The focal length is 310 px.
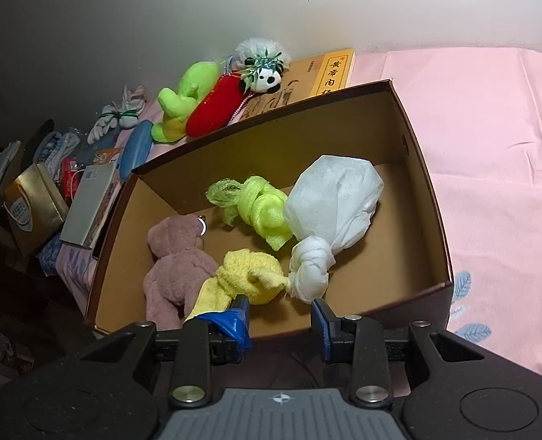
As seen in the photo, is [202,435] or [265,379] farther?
[265,379]

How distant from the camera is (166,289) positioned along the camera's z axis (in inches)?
12.71

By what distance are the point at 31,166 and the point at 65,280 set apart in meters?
0.34

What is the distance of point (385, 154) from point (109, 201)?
1.828 ft

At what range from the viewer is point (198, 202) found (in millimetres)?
423

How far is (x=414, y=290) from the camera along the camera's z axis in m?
0.25

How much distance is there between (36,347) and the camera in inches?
62.32

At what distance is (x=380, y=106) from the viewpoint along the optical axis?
0.910 feet

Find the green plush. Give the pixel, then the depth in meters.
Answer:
(183, 99), 0.551 meters

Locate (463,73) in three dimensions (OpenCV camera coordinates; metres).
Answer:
(0.280, -0.218, 0.359)

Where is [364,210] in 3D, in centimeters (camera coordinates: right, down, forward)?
(8.7, -0.9, 28.2)

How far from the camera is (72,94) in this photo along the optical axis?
2.789 feet

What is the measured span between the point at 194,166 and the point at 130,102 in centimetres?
54.4

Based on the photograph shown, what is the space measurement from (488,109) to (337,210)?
0.26 m

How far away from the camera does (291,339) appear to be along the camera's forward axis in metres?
0.18

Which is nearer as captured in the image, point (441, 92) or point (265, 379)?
point (265, 379)

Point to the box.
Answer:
(429, 205)

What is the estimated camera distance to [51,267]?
2.237 ft
